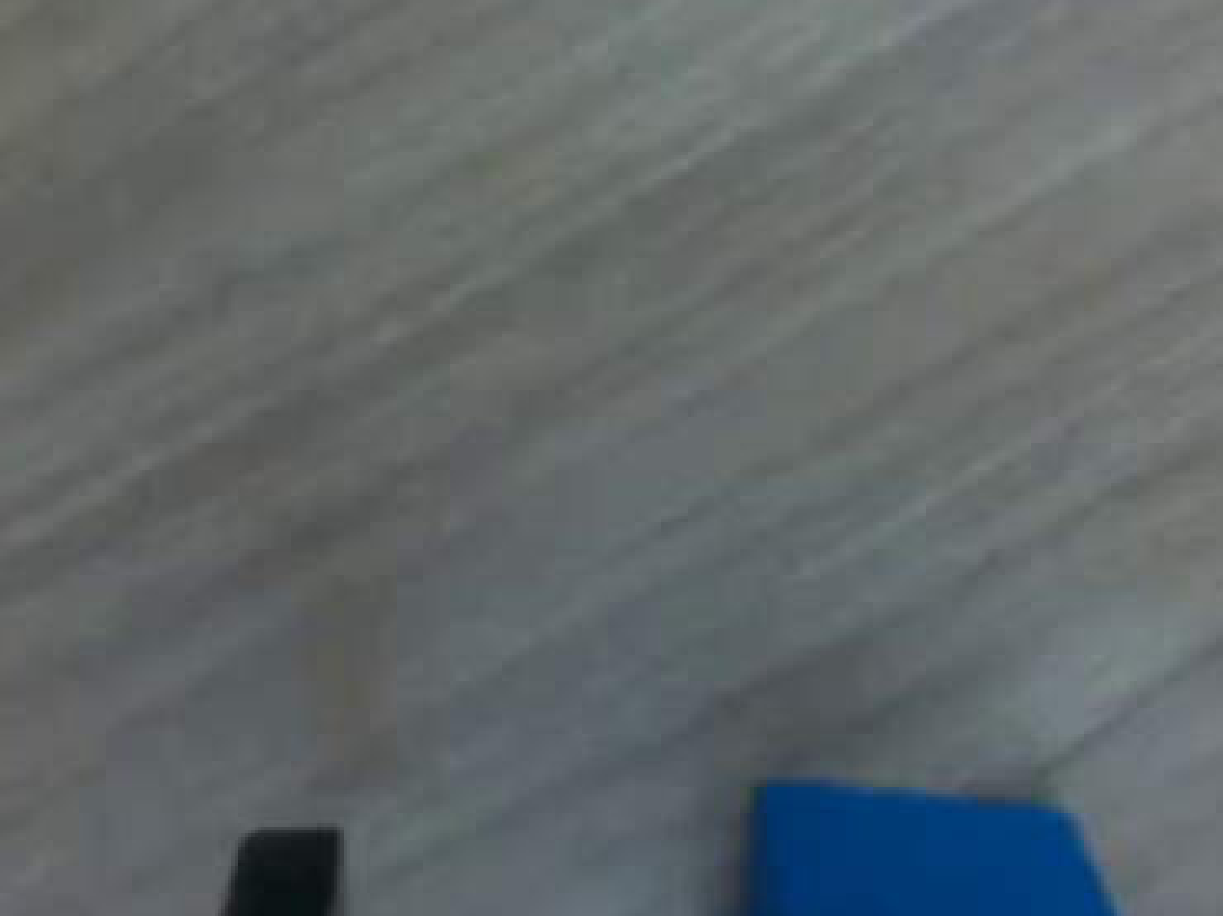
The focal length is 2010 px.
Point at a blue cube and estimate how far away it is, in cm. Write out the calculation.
Pixel: (917, 884)
Edge pixels: (745, 876), (1102, 876)
Span in pixels = 1102 − 745 = 357 px
Real span ≈ 2.7 cm
Distance from the camera = focal length × real span ÷ span in pixels = 2010 × 2.7 ÷ 357 = 15.2 cm
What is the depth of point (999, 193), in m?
0.151
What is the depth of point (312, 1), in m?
0.148
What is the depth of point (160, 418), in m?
0.157
